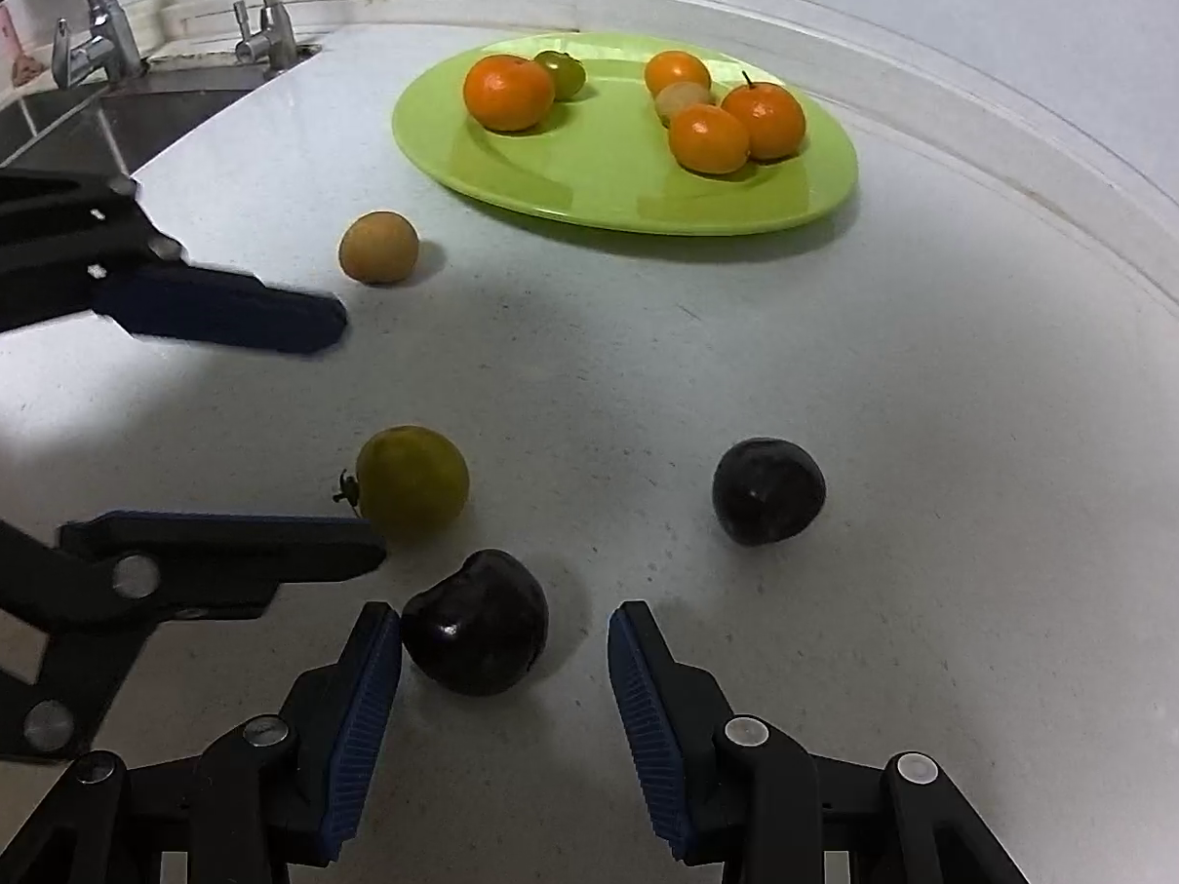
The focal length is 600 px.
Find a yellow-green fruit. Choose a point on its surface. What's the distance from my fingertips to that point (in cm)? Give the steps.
Where the fingertips would meet: at (509, 622), depth ≈ 12.9 cm
Yellow-green fruit: at (406, 486), depth ≈ 13.4 cm
Ahead = object depth - fingertip depth = 13.4 - 12.9 = 0.5 cm
Right of the fingertips ≈ -2.3 cm
Down from the fingertips ≈ -3.0 cm
Straight-line distance = sqrt(ahead^2 + right^2 + down^2) = sqrt(0.5^2 + (-2.3)^2 + (-3.0)^2) = 3.8 cm
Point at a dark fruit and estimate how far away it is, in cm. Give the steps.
Location: (476, 632)
Edges: (422, 670), (539, 585)
Apparent span = sqrt((539 - 422)^2 + (670 - 585)^2) = 145 px
Actual span ≈ 2.9 cm
Distance from the camera = focal length * actual span / apparent span = 600 * 2.9 / 145 = 12.0 cm
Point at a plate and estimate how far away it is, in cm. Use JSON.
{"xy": [595, 166], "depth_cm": 23.4}
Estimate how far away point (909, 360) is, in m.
0.177
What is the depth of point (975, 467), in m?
0.152
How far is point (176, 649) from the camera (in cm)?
13.6
